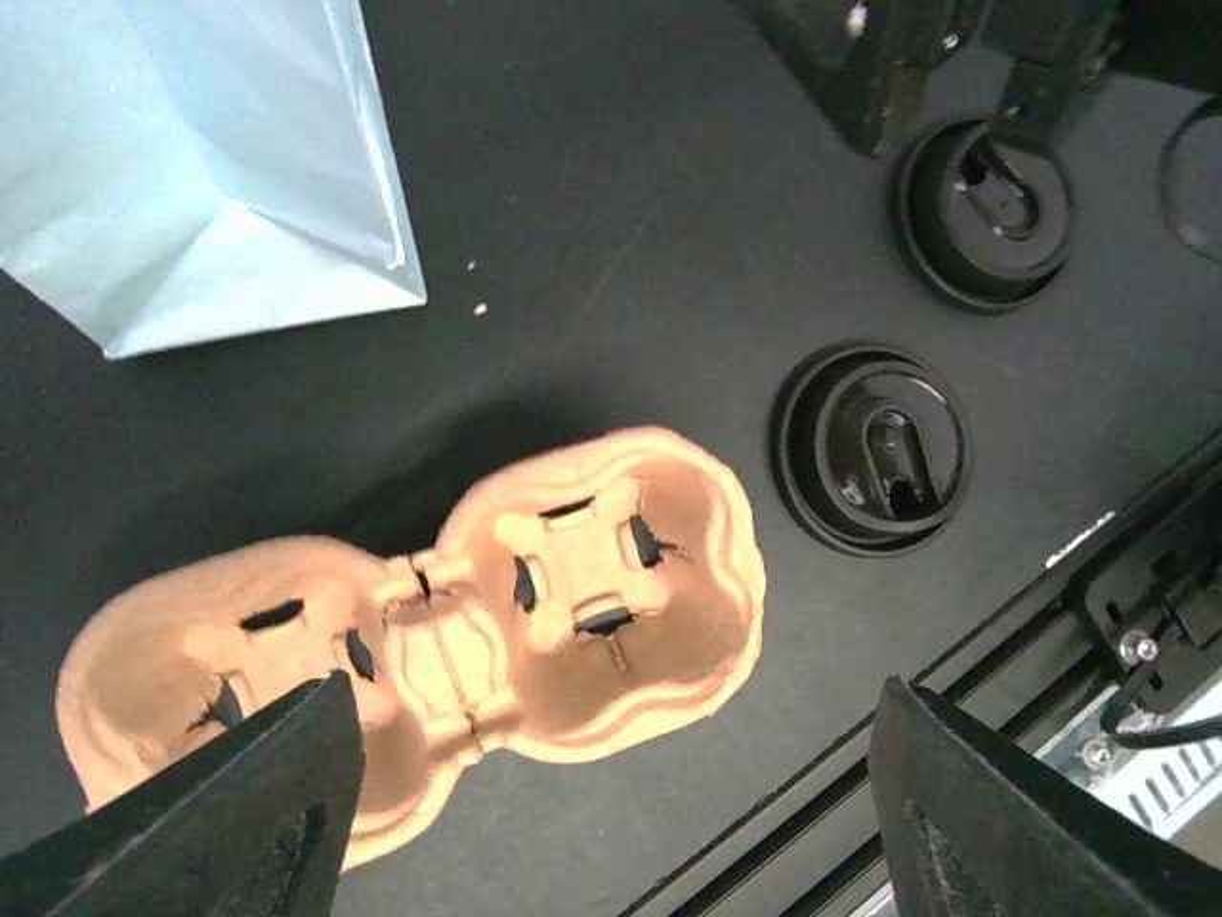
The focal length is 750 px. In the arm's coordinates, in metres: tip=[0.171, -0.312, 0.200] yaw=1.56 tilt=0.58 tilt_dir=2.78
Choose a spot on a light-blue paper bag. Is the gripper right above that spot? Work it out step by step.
Light-blue paper bag: pixel (201, 190)
Spot straight below the gripper: (511, 602)
Error right in the image ≈ -0.093 m
Error up in the image ≈ 0.119 m
Image right, in the arm's axes = (cos(yaw), sin(yaw)) = (cos(1.56), sin(1.56)) = (0.011, 1.000)
Image up, in the arm's axes = (-sin(yaw), cos(yaw)) = (-1.000, 0.011)
Move = error right × image right + error up × image up = -0.093 × (0.011, 1.000) + 0.119 × (-1.000, 0.011) = (-0.120, -0.092) m
Goal = tip + move = (0.171, -0.312) + (-0.120, -0.092) = (0.051, -0.404) m
Length of the move = √((-0.120)² + (-0.092)²) = 0.151 m
Lined up (within 0.02 m)? 0.151 ≥ 0.02, so no
